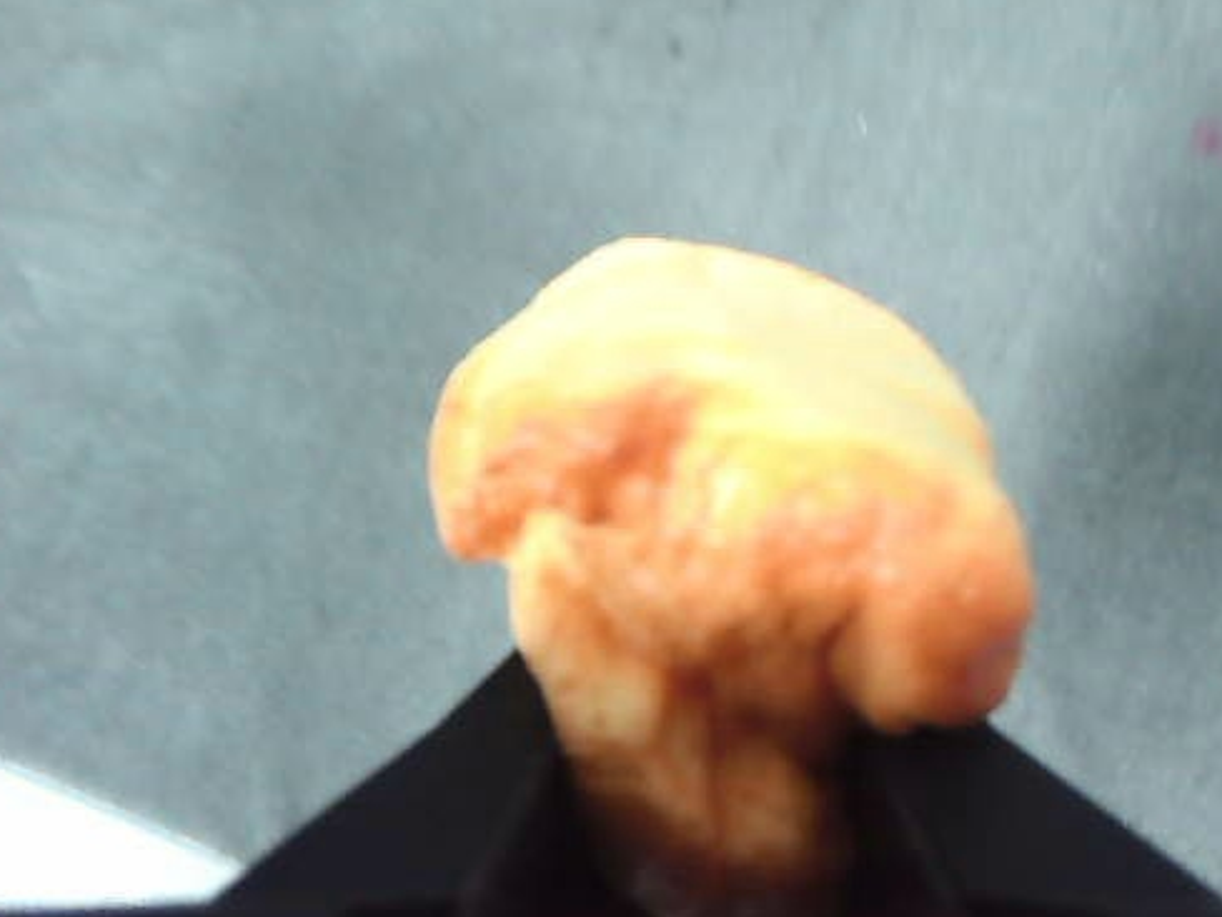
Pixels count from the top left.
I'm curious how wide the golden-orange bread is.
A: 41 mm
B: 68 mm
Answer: A: 41 mm
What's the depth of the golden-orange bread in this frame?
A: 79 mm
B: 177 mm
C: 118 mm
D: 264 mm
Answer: A: 79 mm
